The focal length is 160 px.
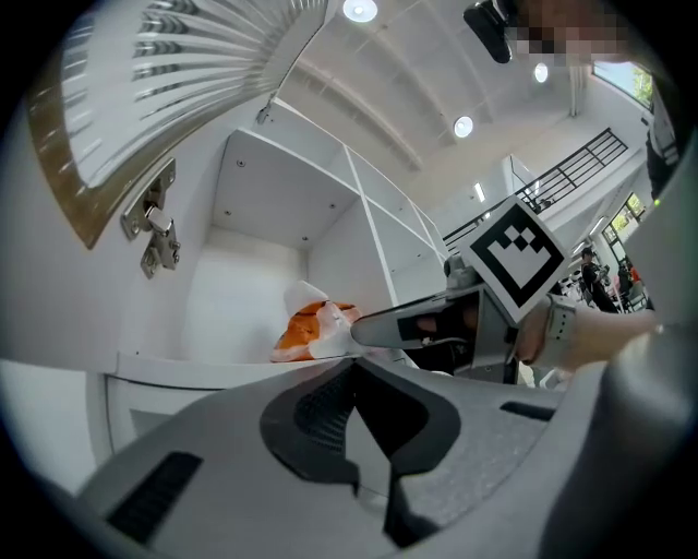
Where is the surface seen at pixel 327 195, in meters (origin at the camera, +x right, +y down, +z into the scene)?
(-0.047, -0.173, 0.324)

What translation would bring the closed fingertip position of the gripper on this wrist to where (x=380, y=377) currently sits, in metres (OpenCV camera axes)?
(0.007, -0.003, -0.034)

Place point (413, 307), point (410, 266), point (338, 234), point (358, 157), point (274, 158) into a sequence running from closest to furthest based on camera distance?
point (413, 307) < point (274, 158) < point (338, 234) < point (358, 157) < point (410, 266)

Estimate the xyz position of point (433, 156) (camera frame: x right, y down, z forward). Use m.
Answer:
(2.204, -3.224, 3.511)

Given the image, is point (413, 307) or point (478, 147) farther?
point (478, 147)

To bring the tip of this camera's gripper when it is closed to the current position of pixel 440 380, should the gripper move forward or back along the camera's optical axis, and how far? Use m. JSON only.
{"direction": "back", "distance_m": 0.046}

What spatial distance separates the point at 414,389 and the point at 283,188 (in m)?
0.358

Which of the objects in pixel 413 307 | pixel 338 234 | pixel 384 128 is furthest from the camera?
pixel 384 128

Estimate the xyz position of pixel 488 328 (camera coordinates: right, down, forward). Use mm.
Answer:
(96, 35, 92)

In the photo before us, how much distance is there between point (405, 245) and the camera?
533 mm

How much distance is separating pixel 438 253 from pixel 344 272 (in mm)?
469

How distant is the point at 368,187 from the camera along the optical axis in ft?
2.131

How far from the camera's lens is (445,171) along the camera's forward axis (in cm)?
382.3

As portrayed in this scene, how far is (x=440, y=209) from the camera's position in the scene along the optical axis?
15.200ft

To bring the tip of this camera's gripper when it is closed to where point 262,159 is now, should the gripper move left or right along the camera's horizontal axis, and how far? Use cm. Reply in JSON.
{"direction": "left", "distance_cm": 15.9}

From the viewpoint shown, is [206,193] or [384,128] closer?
[206,193]

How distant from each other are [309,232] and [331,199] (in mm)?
112

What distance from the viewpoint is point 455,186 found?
4.176m

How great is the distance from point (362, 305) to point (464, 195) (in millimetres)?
5771

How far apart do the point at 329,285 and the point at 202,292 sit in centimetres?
26.6

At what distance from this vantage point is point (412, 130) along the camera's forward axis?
299.1cm

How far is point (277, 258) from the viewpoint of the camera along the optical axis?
16.21 inches

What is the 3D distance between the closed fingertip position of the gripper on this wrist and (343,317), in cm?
7.4

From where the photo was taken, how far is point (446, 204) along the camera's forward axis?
177.18 inches

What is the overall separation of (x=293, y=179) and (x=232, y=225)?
193 mm

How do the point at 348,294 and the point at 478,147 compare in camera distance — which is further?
the point at 478,147

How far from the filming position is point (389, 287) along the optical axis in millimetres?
240
